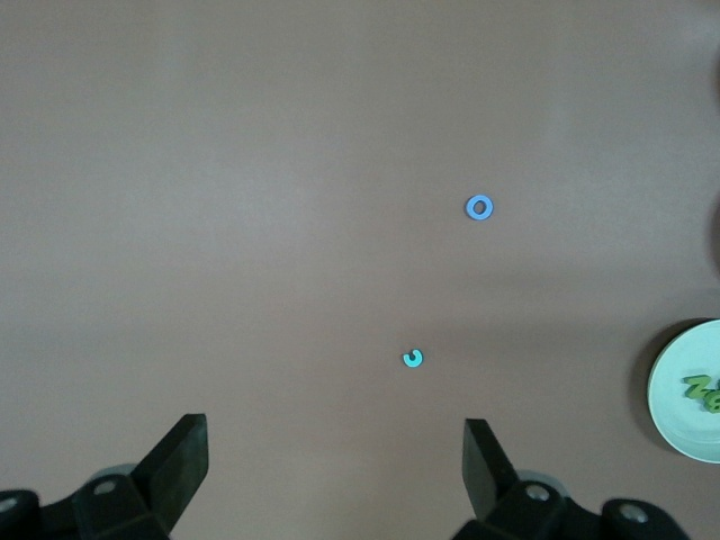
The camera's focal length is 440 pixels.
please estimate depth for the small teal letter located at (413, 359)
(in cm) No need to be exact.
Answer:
61cm
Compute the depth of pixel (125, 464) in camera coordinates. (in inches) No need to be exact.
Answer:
25in
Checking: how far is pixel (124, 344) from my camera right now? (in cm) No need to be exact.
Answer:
62cm
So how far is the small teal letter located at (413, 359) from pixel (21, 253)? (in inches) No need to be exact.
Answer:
23in
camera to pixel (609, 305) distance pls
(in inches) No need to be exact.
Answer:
23in
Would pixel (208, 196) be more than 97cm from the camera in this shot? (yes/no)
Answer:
no
